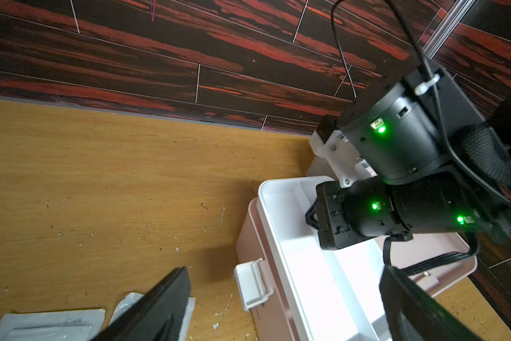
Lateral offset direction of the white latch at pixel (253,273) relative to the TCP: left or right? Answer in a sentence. Relative to the end effector, the white latch at pixel (253,273) falls on the left.
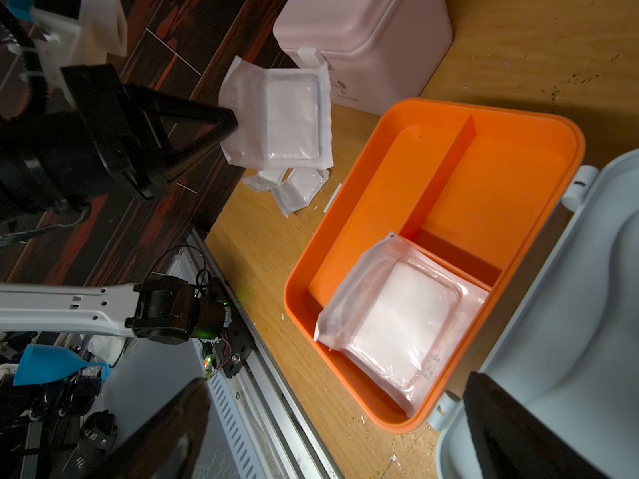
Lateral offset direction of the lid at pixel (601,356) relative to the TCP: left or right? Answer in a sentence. Relative to the end effector, the lid at pixel (601,356) falls on the right.
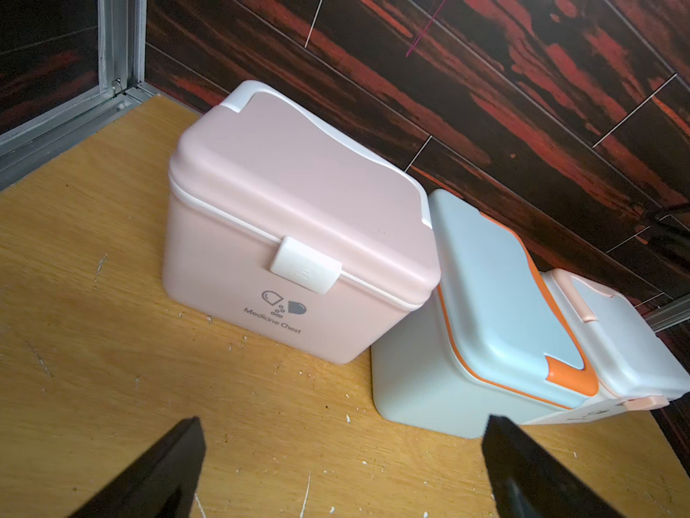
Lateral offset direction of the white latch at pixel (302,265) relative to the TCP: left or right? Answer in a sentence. Relative to the end effector, the white latch at pixel (302,265) falls on the left.
